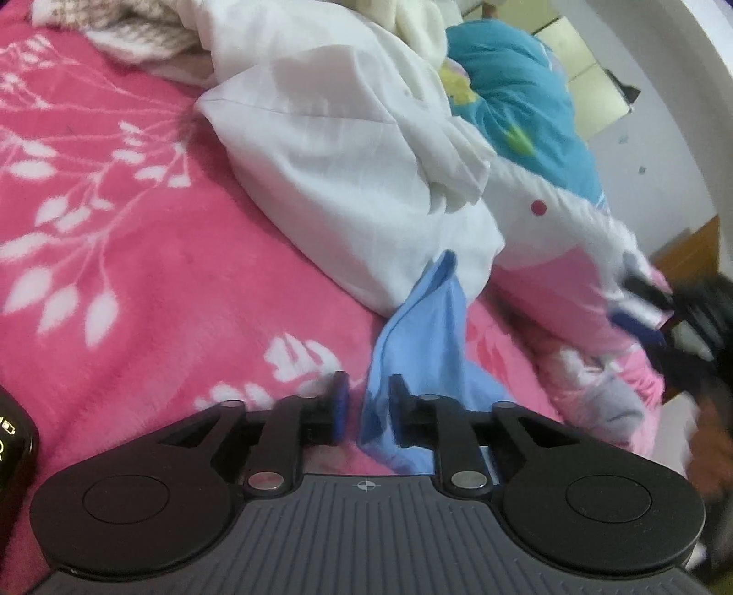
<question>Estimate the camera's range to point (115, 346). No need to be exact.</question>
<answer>Approximately 8 cm</answer>
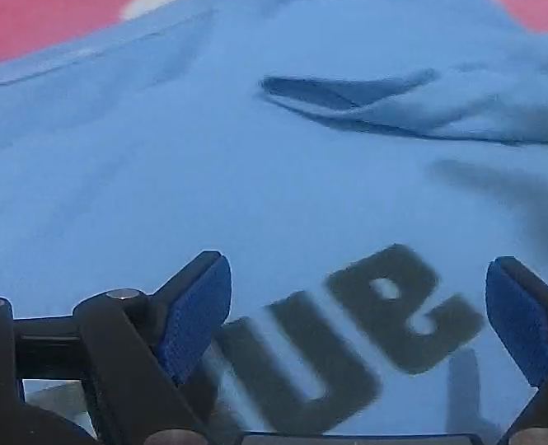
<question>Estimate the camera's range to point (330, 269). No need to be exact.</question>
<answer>Approximately 20 cm</answer>
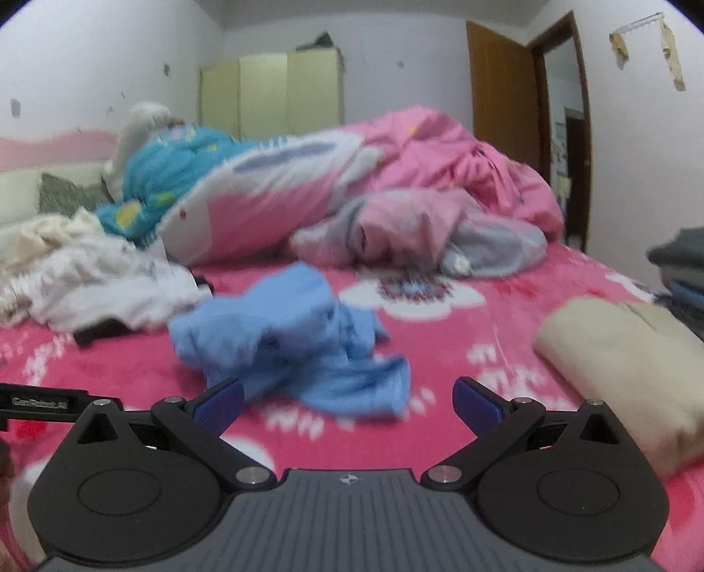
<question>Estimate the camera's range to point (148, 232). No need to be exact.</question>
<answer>Approximately 70 cm</answer>
